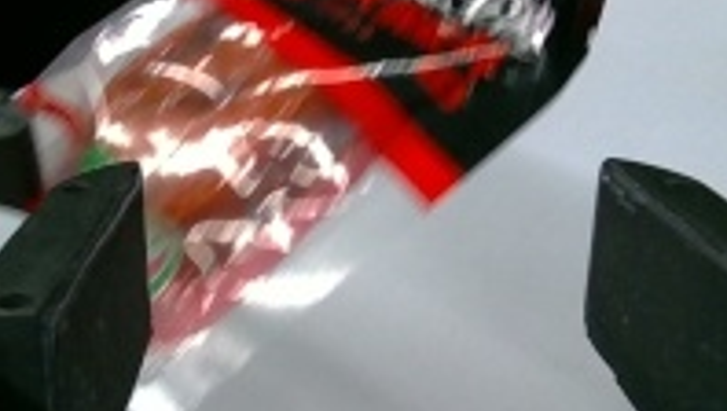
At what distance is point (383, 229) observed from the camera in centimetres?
34.6

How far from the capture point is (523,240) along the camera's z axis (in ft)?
1.06

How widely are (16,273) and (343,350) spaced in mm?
238

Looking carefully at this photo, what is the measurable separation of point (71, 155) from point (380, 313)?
0.15m

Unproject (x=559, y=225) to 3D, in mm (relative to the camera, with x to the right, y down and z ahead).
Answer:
(77, 8, 324)

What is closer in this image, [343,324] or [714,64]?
[343,324]

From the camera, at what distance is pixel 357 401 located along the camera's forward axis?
285mm

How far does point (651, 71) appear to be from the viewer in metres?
0.39

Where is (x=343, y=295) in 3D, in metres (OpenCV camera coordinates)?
(-0.009, 0.036, 0.323)

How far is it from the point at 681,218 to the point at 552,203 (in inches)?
9.99

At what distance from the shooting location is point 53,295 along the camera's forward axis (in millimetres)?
68

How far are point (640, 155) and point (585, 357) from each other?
106 millimetres

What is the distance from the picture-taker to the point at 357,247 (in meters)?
0.34

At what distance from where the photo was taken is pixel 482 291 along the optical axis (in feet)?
1.01

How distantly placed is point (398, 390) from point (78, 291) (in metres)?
0.22

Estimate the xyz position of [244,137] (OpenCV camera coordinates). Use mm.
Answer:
(-28, -16, 182)

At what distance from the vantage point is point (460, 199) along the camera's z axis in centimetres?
34.9

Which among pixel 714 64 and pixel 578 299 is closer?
pixel 578 299

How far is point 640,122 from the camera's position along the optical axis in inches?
14.16
